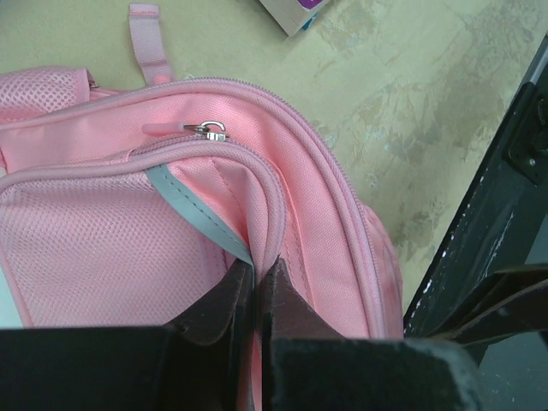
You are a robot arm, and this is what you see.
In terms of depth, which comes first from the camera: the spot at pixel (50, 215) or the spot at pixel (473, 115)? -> spot at pixel (50, 215)
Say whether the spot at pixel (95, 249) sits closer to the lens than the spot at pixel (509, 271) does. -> Yep
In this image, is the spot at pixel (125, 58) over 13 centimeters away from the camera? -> Yep
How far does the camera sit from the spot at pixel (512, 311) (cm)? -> 15.7
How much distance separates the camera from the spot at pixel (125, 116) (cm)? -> 14.8
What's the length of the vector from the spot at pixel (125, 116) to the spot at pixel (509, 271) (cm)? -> 22.2
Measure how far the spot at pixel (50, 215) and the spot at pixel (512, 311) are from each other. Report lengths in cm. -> 21.8
